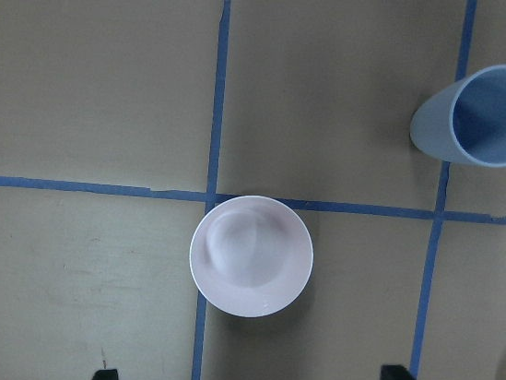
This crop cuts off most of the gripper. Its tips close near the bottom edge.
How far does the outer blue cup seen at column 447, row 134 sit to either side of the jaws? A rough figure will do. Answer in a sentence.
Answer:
The side-to-side move that centers the gripper on the outer blue cup seen at column 447, row 134 is 18 centimetres to the right.
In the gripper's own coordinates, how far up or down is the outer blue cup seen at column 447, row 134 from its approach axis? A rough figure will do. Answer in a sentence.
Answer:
The gripper-frame vertical offset from the gripper line to the outer blue cup seen at column 447, row 134 comes out to 11 centimetres up.
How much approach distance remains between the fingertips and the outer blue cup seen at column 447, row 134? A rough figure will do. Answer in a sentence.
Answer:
Depth-wise, along the approach, the outer blue cup seen at column 447, row 134 lies in front of the fingers by 19 centimetres.
